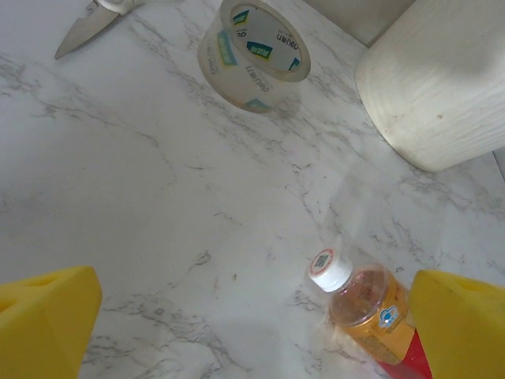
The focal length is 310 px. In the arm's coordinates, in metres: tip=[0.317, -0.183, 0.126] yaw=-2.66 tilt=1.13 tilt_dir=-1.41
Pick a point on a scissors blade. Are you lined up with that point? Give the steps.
Scissors blade: pixel (87, 24)
Where the gripper would land if it went straight down: (146, 319)
Error right in the image: about -0.085 m
Error up in the image: about 0.205 m
Image right, in the arm's axes = (cos(yaw), sin(yaw)) = (cos(-2.66), sin(-2.66)) = (-0.886, -0.463)
Image up, in the arm's axes = (-sin(yaw), cos(yaw)) = (0.463, -0.886)
Move = error right * image right + error up * image up = -0.085 * (-0.886, -0.463) + 0.205 * (0.463, -0.886) = (0.170, -0.142) m
Target = tip + move = (0.317, -0.183) + (0.170, -0.142) = (0.487, -0.325) m
Distance to move = sqrt(0.170^2 + (-0.142)^2) = 0.222 m
Lined up (within 0.02 m)? 0.222 >= 0.02, so no
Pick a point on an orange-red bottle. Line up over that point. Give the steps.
Orange-red bottle: pixel (364, 309)
Where the gripper would land if it went straight down: (146, 319)
Error right in the image: about 0.141 m
Error up in the image: about 0.012 m
Image right, in the arm's axes = (cos(yaw), sin(yaw)) = (cos(-2.66), sin(-2.66)) = (-0.886, -0.463)
Image up, in the arm's axes = (-sin(yaw), cos(yaw)) = (0.463, -0.886)
Move = error right * image right + error up * image up = 0.141 * (-0.886, -0.463) + 0.012 * (0.463, -0.886) = (-0.119, -0.076) m
Target = tip + move = (0.317, -0.183) + (-0.119, -0.076) = (0.198, -0.259) m
Distance to move = sqrt((-0.119)^2 + (-0.076)^2) = 0.141 m
Already lined up (within 0.02 m)? 0.141 >= 0.02, so no
